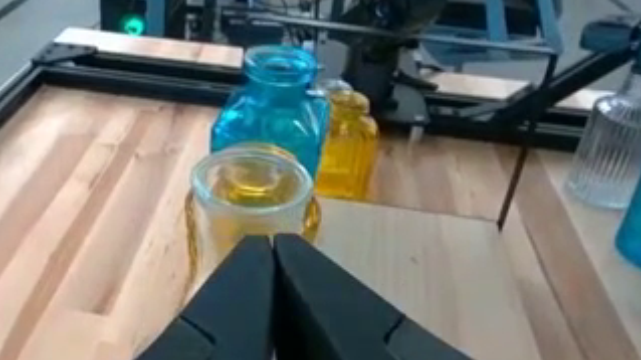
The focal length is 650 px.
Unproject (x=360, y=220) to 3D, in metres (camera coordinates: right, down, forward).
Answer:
(0.027, 0.029, 0.490)

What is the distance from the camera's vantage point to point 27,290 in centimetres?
43.4

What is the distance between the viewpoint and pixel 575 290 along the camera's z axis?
0.530 m

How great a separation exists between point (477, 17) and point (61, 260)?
1.881 m

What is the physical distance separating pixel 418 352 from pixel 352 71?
0.645 metres

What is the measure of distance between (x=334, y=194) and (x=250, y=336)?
0.494 m

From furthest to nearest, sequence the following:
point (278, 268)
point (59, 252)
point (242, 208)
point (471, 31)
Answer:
point (471, 31)
point (59, 252)
point (242, 208)
point (278, 268)

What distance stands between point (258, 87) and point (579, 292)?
0.303 metres

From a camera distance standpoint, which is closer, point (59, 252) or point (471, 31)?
point (59, 252)

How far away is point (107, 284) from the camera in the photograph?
0.452 metres

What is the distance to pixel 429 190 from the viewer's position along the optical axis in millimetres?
627

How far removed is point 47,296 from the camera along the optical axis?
1.417 feet

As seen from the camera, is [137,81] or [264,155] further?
[137,81]

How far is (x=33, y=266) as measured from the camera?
0.454 meters

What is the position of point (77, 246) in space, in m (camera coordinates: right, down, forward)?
(-0.187, 0.051, 0.482)

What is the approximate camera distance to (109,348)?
0.405 m

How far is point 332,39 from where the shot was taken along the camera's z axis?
26.90 inches

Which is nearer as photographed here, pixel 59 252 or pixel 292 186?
pixel 292 186

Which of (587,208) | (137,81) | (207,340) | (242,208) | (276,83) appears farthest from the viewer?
(137,81)

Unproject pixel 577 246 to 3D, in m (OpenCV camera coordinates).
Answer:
(0.210, 0.054, 0.581)

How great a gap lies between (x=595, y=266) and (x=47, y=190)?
0.457 m

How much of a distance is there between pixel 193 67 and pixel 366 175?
0.954ft

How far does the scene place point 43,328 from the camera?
40.7cm
